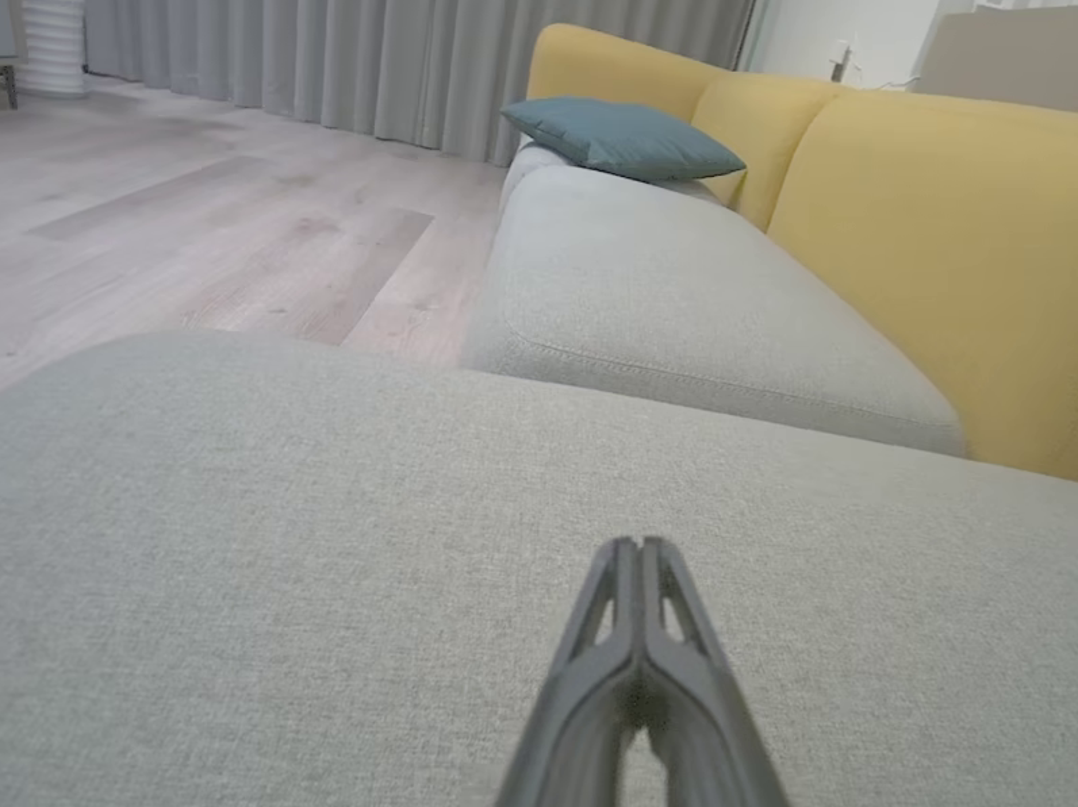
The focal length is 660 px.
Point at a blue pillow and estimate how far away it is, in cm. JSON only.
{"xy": [618, 138], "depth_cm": 156.7}
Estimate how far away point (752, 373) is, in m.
0.676
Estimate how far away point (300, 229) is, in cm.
177.3
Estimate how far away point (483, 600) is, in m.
0.260
